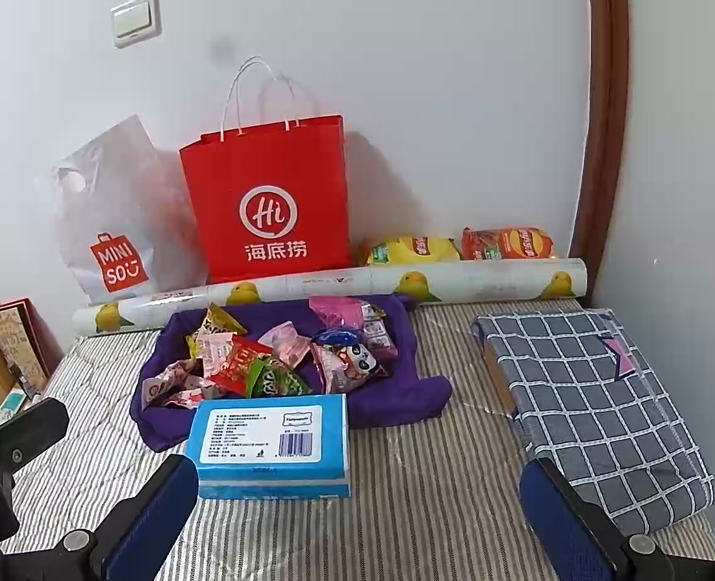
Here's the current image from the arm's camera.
So how far away from us is point <40, 275> in this picture in cm? Reply in plain English.
From where the picture was taken, point <40, 275> is about 67.4 centimeters away.
Estimate depth: point <662, 323>. [cm] Reply in plain English.
The depth of point <662, 323> is 50.0 centimeters.
Can you tell how far point <304, 42> is from the camera in cm? Reply in plain English.
The distance from the camera to point <304, 42> is 52.0 centimeters.
